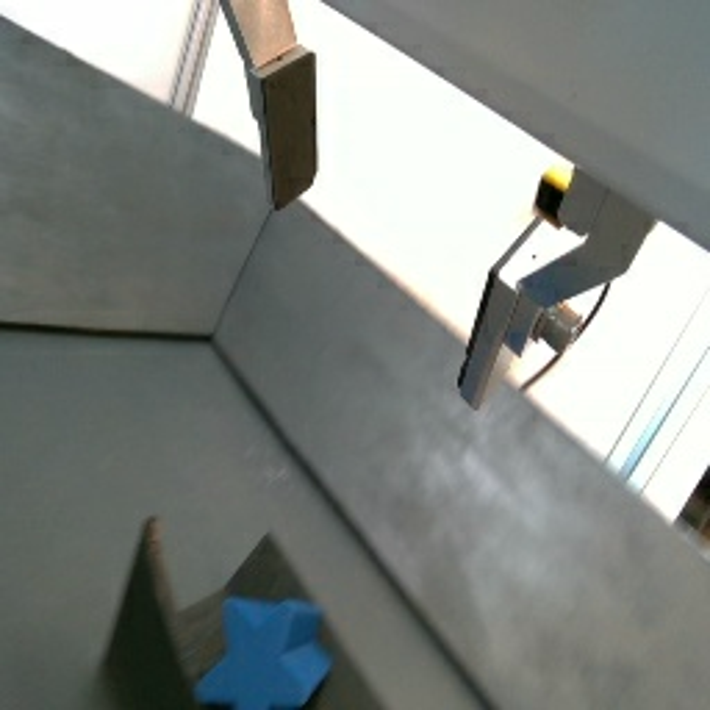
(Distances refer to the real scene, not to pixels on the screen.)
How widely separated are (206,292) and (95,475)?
0.250 meters

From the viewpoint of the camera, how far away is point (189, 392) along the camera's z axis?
437 mm

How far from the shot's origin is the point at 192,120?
527 millimetres

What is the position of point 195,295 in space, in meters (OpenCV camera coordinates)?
(-0.178, -0.056, 0.511)

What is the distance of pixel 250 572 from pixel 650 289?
475mm

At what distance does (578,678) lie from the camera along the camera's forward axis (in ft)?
1.098

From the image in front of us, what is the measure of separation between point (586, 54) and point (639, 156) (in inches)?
0.52

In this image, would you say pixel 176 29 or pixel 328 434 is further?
pixel 176 29

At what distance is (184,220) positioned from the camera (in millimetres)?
505

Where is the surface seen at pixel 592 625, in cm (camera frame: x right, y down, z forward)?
(20.0, 16.3, 34.9)

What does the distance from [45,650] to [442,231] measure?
0.537 metres

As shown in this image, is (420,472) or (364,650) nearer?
(364,650)

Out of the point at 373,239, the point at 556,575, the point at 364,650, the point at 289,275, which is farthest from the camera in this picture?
the point at 373,239

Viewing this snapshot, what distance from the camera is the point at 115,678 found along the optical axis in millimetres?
217

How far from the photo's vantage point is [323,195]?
0.711m

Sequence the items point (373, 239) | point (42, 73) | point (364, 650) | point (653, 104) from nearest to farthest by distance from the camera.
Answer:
point (653, 104) → point (364, 650) → point (42, 73) → point (373, 239)

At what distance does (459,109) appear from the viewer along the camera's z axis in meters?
0.596

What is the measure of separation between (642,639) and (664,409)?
194 mm

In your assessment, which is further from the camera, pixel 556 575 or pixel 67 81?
pixel 67 81

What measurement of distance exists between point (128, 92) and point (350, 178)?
1.074 feet

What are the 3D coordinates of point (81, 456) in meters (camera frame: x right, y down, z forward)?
(-0.191, 0.053, 0.311)

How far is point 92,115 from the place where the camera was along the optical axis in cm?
42.8

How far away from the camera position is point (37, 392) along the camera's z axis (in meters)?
0.332
